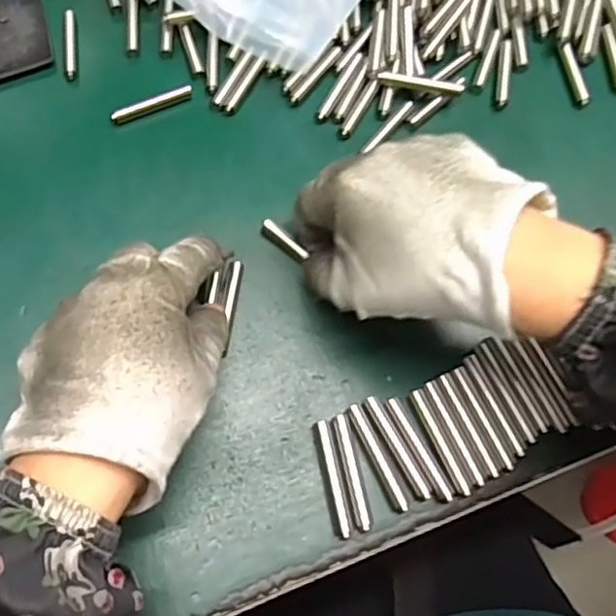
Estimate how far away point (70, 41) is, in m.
0.377
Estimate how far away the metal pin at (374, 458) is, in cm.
28.2
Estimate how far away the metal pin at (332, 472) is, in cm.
28.0
